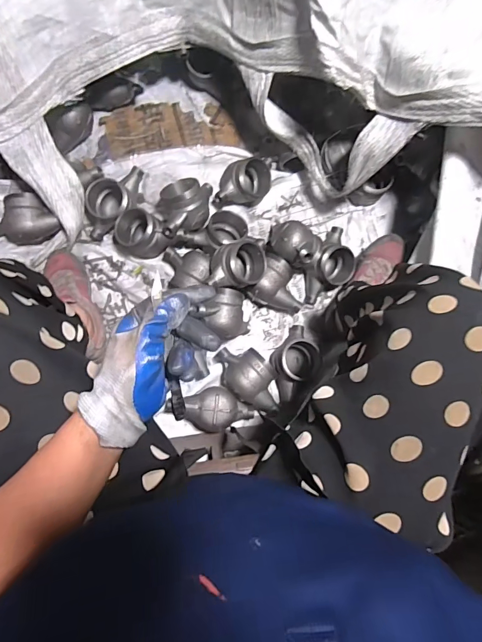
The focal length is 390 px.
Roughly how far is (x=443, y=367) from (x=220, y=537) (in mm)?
261

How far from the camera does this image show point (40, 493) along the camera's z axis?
0.30 m

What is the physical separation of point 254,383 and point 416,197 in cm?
51.9

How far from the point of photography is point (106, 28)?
670 millimetres

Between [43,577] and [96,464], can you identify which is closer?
[43,577]

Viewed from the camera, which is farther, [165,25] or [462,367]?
[165,25]

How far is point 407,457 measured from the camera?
375mm

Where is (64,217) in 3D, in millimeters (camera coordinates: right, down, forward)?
(-336, -196, 746)

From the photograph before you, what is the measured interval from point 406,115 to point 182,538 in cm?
67.8

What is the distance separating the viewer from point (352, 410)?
41.6 centimetres

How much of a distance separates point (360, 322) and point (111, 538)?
36.5 centimetres

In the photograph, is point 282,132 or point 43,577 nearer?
point 43,577

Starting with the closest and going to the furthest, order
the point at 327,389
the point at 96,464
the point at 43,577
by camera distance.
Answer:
1. the point at 43,577
2. the point at 96,464
3. the point at 327,389

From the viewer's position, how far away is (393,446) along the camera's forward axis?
0.38 metres

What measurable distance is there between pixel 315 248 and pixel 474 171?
29.4 cm

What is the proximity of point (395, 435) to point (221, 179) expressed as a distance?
2.070 ft

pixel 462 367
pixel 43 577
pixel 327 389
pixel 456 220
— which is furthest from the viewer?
pixel 456 220

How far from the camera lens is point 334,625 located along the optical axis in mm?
191

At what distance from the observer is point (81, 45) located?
26.90 inches

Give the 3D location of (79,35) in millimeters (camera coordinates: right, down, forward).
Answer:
(-279, -492, 675)

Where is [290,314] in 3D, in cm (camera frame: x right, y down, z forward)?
(10.4, -1.4, 81.7)

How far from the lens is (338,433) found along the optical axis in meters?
0.41

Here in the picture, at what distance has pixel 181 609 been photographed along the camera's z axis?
184 mm
